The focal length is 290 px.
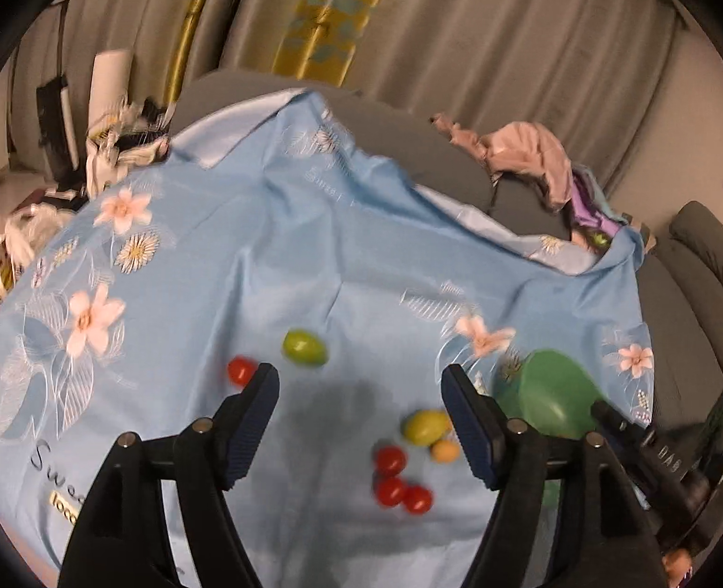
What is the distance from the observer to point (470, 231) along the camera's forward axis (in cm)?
58.9

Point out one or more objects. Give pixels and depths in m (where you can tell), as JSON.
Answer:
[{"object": "small orange fruit", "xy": [444, 451], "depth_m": 0.226}, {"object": "grey sofa", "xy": [703, 297]}, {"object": "yellow-green fruit", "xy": [423, 426], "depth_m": 0.231}, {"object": "white roll", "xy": [108, 83]}, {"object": "bowl", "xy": [554, 398], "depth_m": 0.316}, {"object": "green fruit", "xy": [304, 347], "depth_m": 0.255}]

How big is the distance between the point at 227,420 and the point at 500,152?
69.7cm

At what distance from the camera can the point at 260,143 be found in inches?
18.32

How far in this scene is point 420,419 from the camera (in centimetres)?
23.7

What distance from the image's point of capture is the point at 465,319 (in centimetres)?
35.7

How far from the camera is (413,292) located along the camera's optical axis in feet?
1.261

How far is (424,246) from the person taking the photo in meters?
0.523

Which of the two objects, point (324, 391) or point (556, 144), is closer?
point (324, 391)

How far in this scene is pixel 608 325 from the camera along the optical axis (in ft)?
1.780

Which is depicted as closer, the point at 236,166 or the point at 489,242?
the point at 236,166

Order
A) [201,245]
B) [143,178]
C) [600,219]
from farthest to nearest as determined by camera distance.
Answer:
[600,219] > [143,178] > [201,245]

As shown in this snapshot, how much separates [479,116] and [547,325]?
0.807 metres

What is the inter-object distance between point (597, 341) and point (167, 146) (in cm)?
109.8

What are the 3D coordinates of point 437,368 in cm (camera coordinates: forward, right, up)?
(31.8, 8.9, -8.7)

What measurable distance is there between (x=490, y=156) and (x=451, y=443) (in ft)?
1.973

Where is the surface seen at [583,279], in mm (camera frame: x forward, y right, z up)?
(577, 572, 38)

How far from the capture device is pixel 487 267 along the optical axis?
1.789ft
